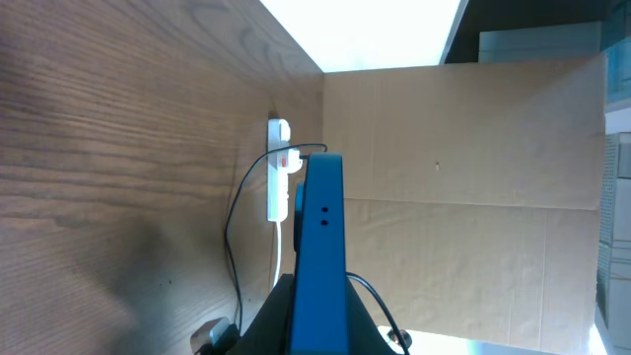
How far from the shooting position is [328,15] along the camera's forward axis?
648mm

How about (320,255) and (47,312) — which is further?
(47,312)

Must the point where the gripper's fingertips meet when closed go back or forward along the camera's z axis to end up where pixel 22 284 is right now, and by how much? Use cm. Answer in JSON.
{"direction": "forward", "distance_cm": 13.2}

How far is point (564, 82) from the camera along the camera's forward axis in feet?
2.74

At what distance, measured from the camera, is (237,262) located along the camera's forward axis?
536 millimetres

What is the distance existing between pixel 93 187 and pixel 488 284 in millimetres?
998

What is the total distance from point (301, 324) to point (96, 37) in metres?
0.32

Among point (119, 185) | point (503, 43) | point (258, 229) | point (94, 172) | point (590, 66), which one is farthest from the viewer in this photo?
point (503, 43)

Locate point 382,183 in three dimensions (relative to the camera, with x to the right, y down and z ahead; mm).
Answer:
(199, 19, 999)

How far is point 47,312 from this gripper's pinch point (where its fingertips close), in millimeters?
266

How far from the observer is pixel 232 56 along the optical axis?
49.7 centimetres

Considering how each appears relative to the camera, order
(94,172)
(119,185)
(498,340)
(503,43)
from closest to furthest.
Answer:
(94,172), (119,185), (498,340), (503,43)

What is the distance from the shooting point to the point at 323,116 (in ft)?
3.42

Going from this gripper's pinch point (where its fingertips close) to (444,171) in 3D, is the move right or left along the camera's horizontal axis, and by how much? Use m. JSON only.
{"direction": "right", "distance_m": 0.373}

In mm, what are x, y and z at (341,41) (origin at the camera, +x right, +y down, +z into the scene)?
(58, -335, 787)

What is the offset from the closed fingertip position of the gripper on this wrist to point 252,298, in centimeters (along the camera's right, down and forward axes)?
(-12.1, 19.0, 50.0)

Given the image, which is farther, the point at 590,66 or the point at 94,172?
the point at 590,66

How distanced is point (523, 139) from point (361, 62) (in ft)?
1.64

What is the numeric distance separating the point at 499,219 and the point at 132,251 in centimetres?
91.9

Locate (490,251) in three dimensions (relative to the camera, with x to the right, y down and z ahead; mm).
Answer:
(499, 214, 922)

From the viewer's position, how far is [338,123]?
3.384ft

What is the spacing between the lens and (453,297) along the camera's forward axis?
3.144ft

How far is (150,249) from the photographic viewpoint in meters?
0.34

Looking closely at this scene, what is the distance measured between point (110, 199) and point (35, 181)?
0.219ft

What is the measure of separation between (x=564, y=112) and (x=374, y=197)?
0.56 meters

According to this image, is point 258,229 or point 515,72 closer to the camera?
point 258,229

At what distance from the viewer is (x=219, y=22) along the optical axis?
0.46 meters
